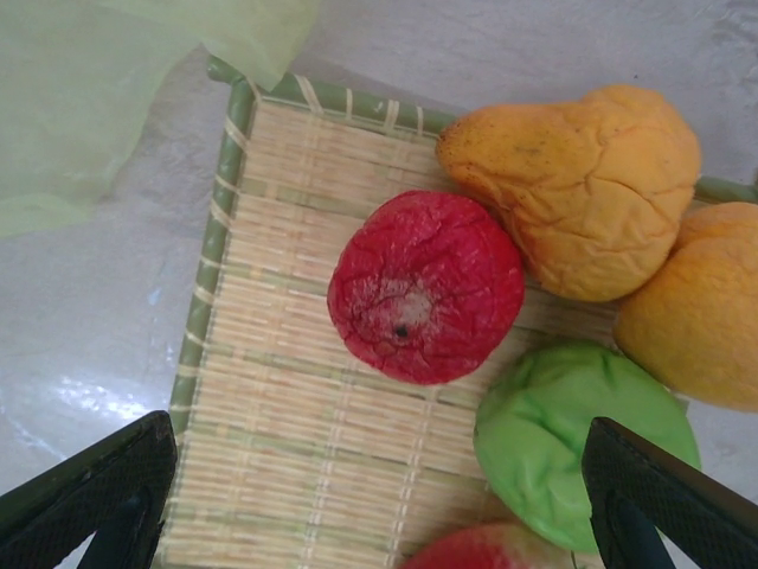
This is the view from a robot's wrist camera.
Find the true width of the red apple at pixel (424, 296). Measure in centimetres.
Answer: roughly 5.4 centimetres
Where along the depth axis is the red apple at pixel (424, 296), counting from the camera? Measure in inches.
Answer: roughly 5.2 inches
